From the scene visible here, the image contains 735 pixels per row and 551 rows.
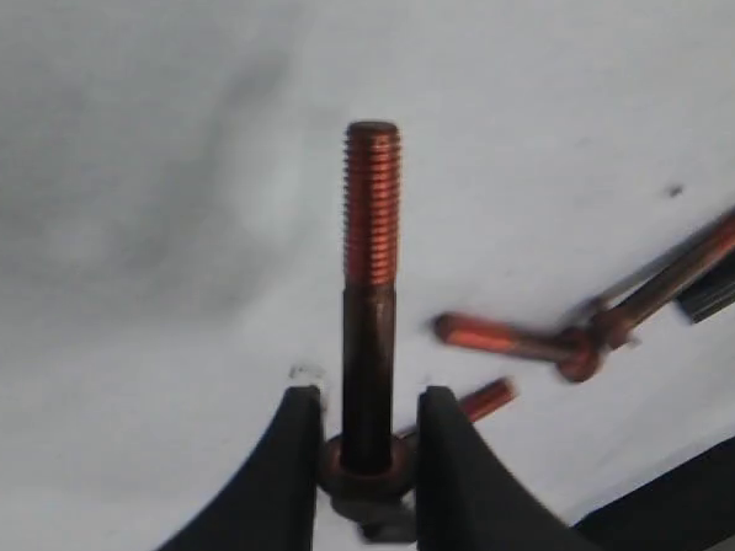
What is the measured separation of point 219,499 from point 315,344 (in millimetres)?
104

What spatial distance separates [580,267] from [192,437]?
0.453ft

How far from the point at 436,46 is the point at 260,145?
3.7 cm

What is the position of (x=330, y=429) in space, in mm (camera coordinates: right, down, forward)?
(-14, 58, 226)

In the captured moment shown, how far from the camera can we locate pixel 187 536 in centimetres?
6.5

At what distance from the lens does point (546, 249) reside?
0.169m

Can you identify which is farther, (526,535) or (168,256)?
(168,256)

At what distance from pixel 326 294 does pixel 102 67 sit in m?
0.082

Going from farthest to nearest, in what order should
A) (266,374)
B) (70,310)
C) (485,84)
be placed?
(266,374)
(70,310)
(485,84)

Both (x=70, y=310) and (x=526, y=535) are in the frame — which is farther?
(x=70, y=310)

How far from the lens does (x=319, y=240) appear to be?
13.9 centimetres

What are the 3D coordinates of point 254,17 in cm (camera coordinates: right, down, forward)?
(-1.8, -4.0, 9.1)

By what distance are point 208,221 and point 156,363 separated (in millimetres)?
57

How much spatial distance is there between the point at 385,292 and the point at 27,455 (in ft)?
0.497

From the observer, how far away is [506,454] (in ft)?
1.040

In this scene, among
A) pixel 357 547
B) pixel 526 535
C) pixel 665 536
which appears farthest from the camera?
pixel 665 536

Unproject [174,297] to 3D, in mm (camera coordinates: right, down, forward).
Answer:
(-46, 5, 142)

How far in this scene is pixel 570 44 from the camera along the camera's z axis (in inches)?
4.39

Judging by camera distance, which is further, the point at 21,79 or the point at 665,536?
the point at 665,536

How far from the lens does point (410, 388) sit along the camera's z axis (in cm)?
10.5

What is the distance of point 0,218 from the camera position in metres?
0.110

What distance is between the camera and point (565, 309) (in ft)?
0.662

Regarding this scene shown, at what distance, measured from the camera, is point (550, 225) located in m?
0.160
